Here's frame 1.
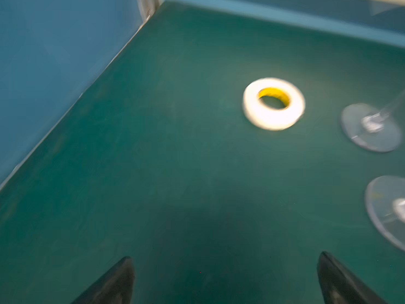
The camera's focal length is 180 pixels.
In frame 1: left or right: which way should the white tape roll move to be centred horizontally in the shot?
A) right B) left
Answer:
B)
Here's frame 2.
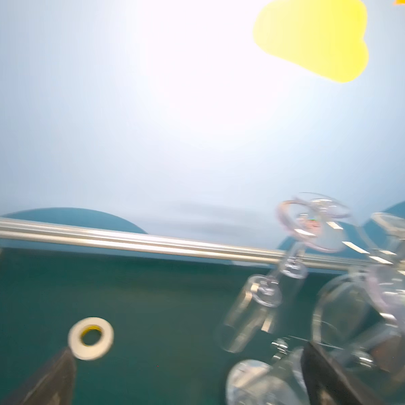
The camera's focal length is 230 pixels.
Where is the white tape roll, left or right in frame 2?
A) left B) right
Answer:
A)
